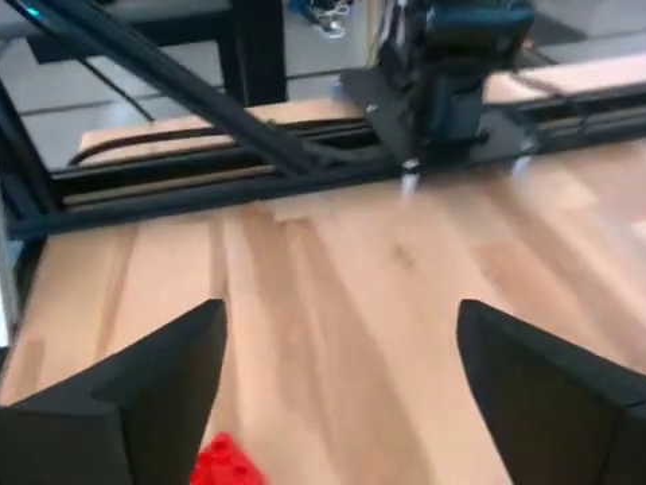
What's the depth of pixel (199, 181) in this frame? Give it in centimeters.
Its depth is about 36.5 centimetres.

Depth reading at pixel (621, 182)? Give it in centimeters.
Pixel (621, 182) sits about 38.3 centimetres away.

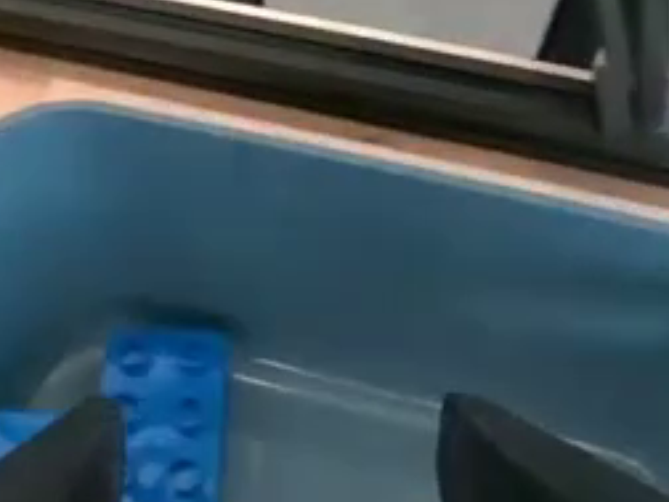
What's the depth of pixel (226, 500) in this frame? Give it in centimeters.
Its depth is about 22.0 centimetres.

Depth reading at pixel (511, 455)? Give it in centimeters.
Pixel (511, 455) sits about 8.9 centimetres away.

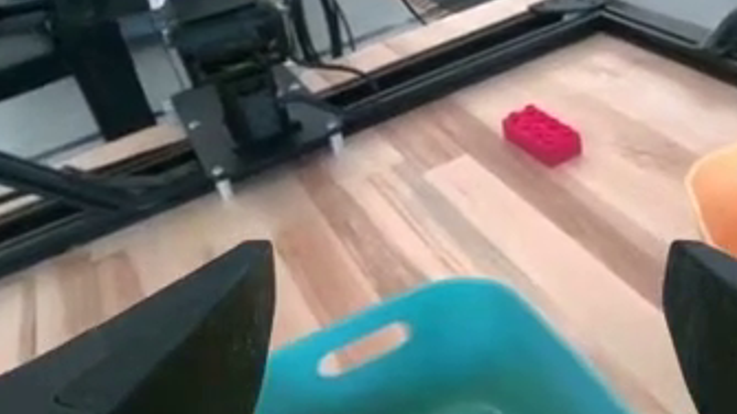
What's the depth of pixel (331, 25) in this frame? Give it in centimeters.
Its depth is about 159.9 centimetres.

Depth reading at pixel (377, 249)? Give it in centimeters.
Pixel (377, 249) sits about 51.4 centimetres away.

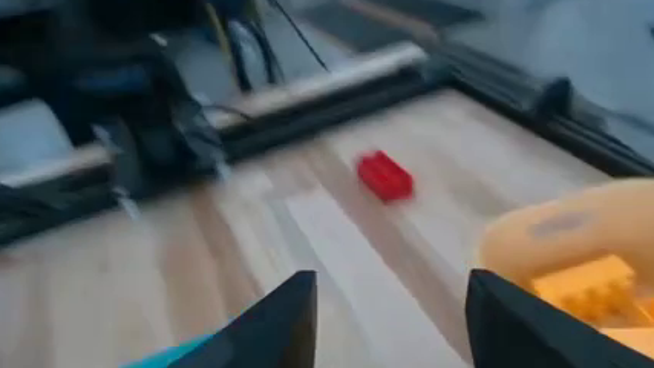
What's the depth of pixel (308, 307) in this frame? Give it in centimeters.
Its depth is about 9.4 centimetres.

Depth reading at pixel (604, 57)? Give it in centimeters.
Pixel (604, 57) sits about 251.2 centimetres away.

